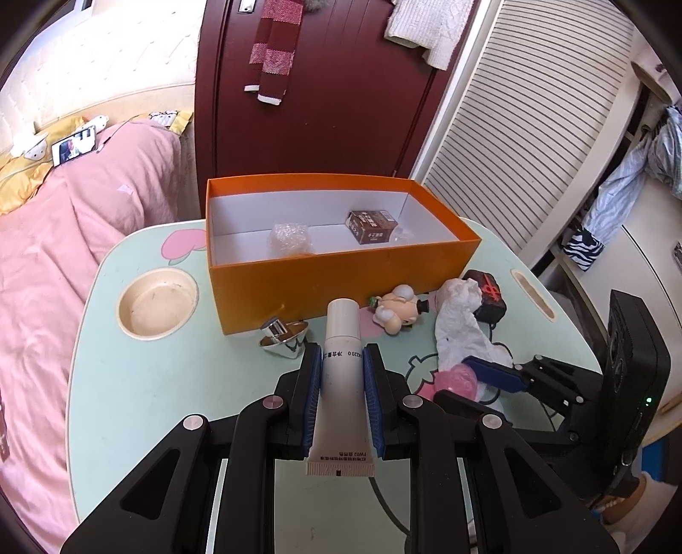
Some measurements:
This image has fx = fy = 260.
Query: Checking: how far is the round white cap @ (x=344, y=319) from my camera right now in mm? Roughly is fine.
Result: 122
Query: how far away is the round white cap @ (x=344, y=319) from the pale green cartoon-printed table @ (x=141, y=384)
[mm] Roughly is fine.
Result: 147
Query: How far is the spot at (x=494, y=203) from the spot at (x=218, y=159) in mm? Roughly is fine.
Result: 861
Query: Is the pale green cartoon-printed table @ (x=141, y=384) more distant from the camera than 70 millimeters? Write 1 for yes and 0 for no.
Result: 1
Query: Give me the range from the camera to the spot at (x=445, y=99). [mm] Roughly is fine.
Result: 688
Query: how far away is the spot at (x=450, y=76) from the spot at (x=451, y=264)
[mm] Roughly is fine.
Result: 842
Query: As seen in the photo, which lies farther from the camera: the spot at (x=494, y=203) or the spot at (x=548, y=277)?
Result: spot at (x=494, y=203)
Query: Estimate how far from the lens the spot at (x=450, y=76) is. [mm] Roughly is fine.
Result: 620
